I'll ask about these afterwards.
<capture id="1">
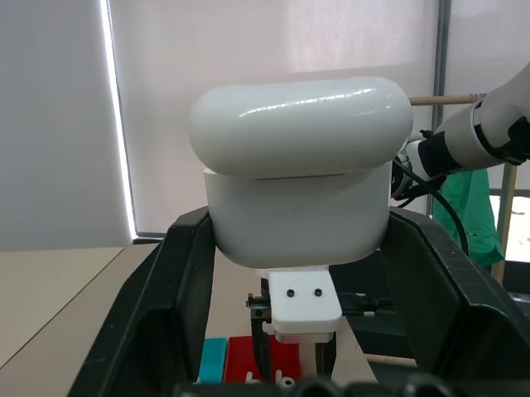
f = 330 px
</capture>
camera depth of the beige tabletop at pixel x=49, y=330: 40.6 cm
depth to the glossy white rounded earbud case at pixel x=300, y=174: 7.8 cm
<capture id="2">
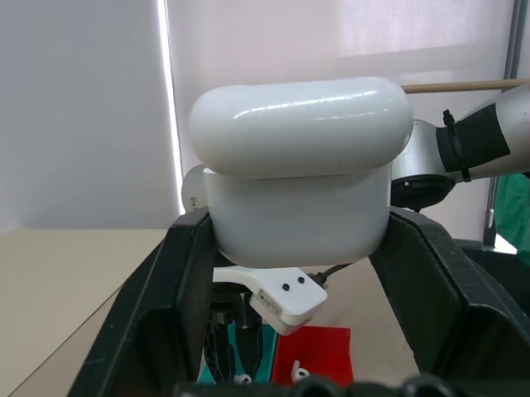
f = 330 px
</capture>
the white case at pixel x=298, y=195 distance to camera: 8.2 cm
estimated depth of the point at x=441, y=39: 91.2 cm
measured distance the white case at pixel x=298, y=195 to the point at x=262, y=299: 15.4 cm
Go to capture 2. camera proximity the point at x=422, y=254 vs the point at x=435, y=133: The point at x=422, y=254
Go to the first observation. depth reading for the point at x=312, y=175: 8.0 cm
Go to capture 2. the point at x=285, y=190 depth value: 8.2 cm
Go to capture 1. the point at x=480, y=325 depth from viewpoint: 5.8 cm
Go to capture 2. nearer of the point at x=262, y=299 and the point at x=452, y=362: The point at x=452, y=362
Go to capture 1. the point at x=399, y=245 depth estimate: 8.5 cm
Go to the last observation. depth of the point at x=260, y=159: 7.1 cm
